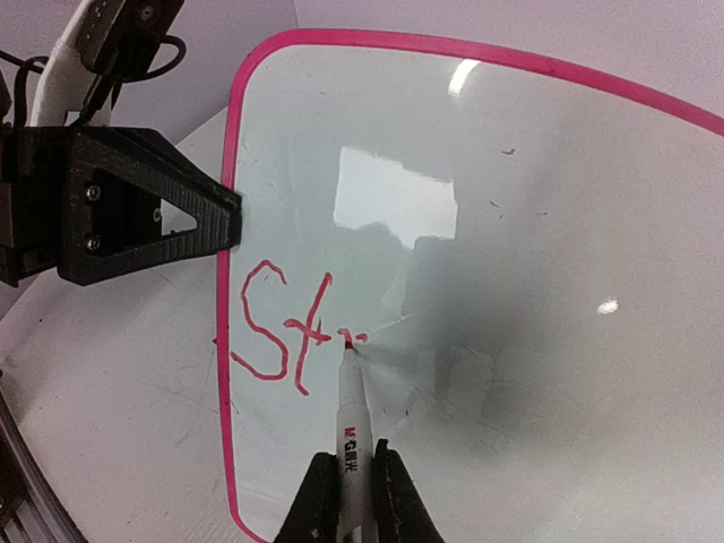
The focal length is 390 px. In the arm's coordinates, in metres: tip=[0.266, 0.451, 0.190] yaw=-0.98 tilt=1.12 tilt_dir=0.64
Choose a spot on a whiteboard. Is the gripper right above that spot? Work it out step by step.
Whiteboard: pixel (501, 214)
Going straight down, the gripper lands at: (362, 465)
Gap right in the image ≈ 0.047 m
Gap up in the image ≈ 0.070 m
Image right, in the arm's axes = (cos(yaw), sin(yaw)) = (cos(-0.98), sin(-0.98)) = (0.557, -0.830)
Image up, in the arm's axes = (-sin(yaw), cos(yaw)) = (0.830, 0.557)
Move = gap right · image right + gap up · image up = 0.047 · (0.557, -0.830) + 0.070 · (0.830, 0.557) = (0.084, 0.000) m
Goal = tip + move = (0.266, 0.451) + (0.084, 0.000) = (0.350, 0.451) m
Distance to move = √(0.084² + 0.000²) = 0.084 m
Lined up (within 0.02 m)? 0.084 ≥ 0.02, so no
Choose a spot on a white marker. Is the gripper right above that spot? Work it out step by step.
White marker: pixel (358, 526)
Going straight down, the gripper lands at: (362, 465)
Gap right in the image ≈ 0.000 m
Gap up in the image ≈ -0.017 m
Image right, in the arm's axes = (cos(yaw), sin(yaw)) = (cos(-0.98), sin(-0.98)) = (0.557, -0.830)
Image up, in the arm's axes = (-sin(yaw), cos(yaw)) = (0.830, 0.557)
Move = gap right · image right + gap up · image up = 0.000 · (0.557, -0.830) + (-0.017) · (0.830, 0.557) = (-0.014, -0.009) m
Goal = tip + move = (0.266, 0.451) + (-0.014, -0.009) = (0.252, 0.442) m
Distance to move = √((-0.014)² + (-0.009)²) = 0.017 m
Lined up (within 0.02 m)? 0.017 < 0.02, so yes
